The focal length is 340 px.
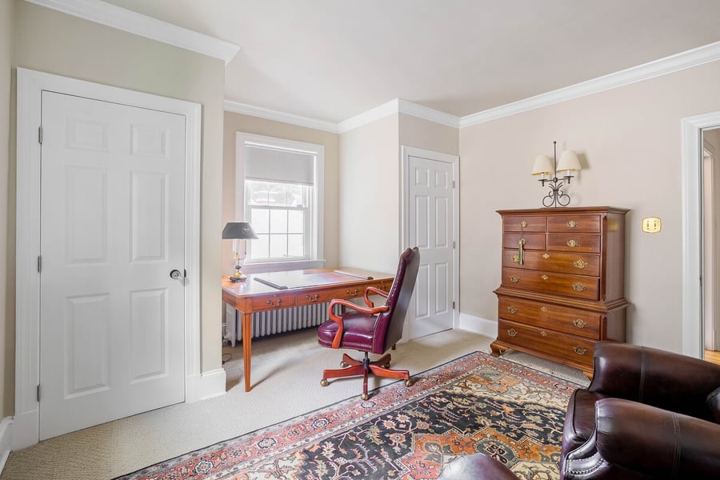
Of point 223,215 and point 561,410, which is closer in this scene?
point 561,410

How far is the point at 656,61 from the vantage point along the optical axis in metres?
2.76

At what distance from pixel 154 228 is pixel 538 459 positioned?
9.02ft

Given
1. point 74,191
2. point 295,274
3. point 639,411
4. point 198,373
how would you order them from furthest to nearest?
point 295,274
point 198,373
point 74,191
point 639,411

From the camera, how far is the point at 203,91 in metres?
2.51

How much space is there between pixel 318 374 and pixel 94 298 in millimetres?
1749

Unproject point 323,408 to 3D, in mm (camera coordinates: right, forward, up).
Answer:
(-256, 2395, -1186)

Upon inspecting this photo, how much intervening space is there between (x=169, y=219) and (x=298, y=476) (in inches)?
71.3

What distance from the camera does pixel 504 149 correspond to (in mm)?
3881

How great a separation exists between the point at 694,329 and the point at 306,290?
3102 millimetres

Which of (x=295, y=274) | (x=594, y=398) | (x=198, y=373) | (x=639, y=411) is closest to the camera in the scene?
(x=639, y=411)

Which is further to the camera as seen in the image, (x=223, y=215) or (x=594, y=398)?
(x=223, y=215)

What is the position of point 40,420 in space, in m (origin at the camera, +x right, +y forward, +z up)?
(-1.87, 1.99, -1.06)

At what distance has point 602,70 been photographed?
2.94 m

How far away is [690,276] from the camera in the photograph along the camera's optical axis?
8.78 feet

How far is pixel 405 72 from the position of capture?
9.84ft

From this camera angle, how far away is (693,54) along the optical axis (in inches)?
103

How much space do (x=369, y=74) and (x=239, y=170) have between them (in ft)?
5.76

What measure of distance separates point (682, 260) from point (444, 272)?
215 centimetres

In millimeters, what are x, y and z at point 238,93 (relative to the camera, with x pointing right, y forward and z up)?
(-1242, 3463, 1495)

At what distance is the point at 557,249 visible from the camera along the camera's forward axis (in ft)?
9.82

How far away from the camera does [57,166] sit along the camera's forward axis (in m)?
2.02
